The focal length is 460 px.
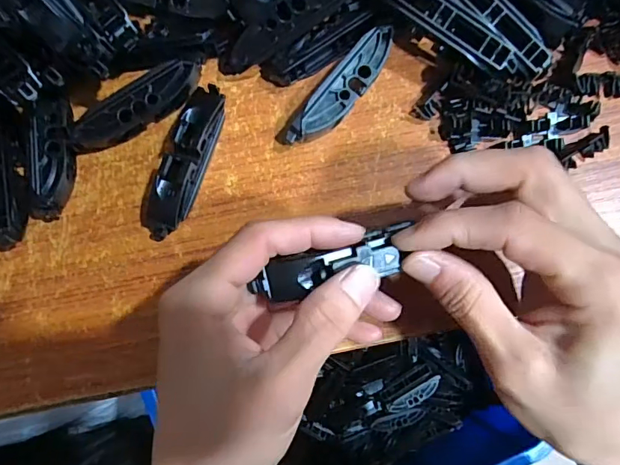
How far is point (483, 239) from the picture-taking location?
0.155 meters

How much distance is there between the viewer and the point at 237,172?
0.245 meters

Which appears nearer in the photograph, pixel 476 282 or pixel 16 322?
pixel 476 282

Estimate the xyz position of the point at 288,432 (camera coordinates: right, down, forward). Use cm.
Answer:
(-0.7, 6.7, 15.0)

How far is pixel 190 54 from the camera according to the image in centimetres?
24.8

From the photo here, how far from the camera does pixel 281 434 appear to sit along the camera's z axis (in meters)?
0.148

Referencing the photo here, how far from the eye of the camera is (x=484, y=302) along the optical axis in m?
0.162

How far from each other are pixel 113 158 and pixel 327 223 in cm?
14.2

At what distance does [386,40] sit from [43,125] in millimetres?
181

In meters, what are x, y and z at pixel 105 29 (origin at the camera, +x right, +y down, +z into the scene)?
(-0.100, -0.099, 0.226)

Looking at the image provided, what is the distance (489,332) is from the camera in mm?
161

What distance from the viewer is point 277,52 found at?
9.31 inches

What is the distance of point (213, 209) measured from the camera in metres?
0.242

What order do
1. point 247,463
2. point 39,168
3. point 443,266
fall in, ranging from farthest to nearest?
point 39,168 > point 443,266 > point 247,463

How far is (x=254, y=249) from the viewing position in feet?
0.540

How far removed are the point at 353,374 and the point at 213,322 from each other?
1.572 ft

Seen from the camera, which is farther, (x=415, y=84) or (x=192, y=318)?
(x=415, y=84)

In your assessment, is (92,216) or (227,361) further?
(92,216)

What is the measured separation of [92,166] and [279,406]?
0.174m

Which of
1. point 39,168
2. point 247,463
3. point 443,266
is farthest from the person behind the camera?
point 39,168

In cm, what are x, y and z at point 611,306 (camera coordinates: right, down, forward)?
(9.3, 2.3, 14.2)

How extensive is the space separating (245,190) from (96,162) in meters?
0.083
